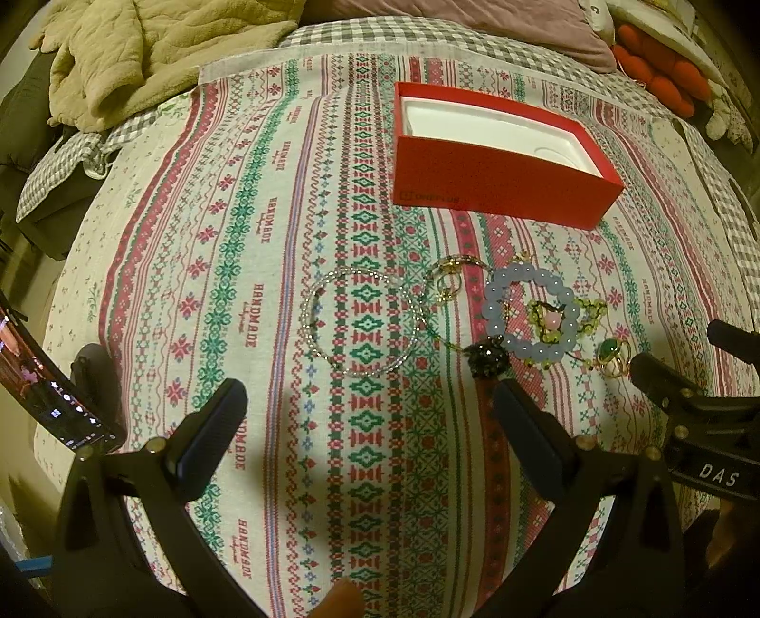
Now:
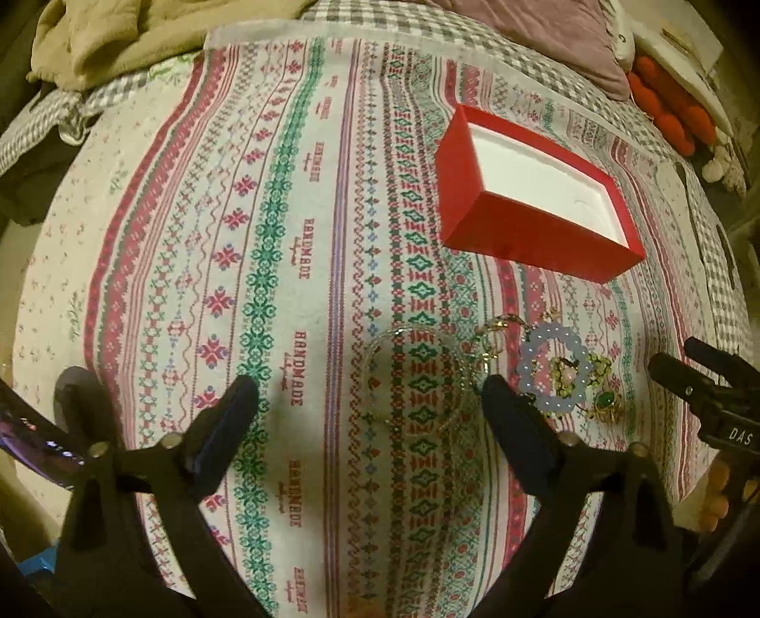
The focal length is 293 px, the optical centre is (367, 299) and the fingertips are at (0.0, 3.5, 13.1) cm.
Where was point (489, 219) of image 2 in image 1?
[421, 165]
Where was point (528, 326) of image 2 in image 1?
[493, 269]
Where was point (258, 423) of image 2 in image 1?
[217, 363]
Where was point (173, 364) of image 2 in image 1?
[160, 322]
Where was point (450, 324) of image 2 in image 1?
[397, 267]
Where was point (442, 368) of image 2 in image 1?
[387, 308]
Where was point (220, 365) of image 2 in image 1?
[192, 315]
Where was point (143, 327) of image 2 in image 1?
[144, 301]
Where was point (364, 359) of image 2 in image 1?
[310, 301]
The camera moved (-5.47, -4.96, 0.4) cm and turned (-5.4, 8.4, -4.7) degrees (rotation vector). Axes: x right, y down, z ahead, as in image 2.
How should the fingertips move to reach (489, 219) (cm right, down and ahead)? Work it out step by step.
In image 1: (421, 165)
Lens distortion: small
Without the rotation = (421, 165) rotated by (5.4, -8.4, 4.7) degrees = (391, 136)
Disparity in x = 391 - 489 = -98 px
Pixels from centre = 391 - 367 = 24 px
Depth = (focal length * move right - pixels from centre * move ahead) / disparity = (293 * (-5.47) - 24 * 0.4) / (-98) = (-1602.71 - 9.6) / (-98) = -1612.31 / (-98) = 16.5 cm
Right of the camera: about 7.4 cm
Down from the camera: about -4.9 cm
From the fingertips = (right, down, depth) - fingertips = (7.4, -4.9, 16.5) - (0.0, 3.5, 13.1) = (7.4, -8.4, 3.4) cm
Between the fingers? no
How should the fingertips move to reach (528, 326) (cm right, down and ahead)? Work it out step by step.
In image 1: (493, 269)
Lens distortion: too large to triangulate
Depth by eye: about 18.0 cm
Right of the camera: about 11.1 cm
Down from the camera: about 1.8 cm
From the fingertips = (right, down, depth) - fingertips = (11.1, 1.8, 18.0) - (0.0, 3.5, 13.1) = (11.1, -1.7, 4.9) cm
Between the fingers? no
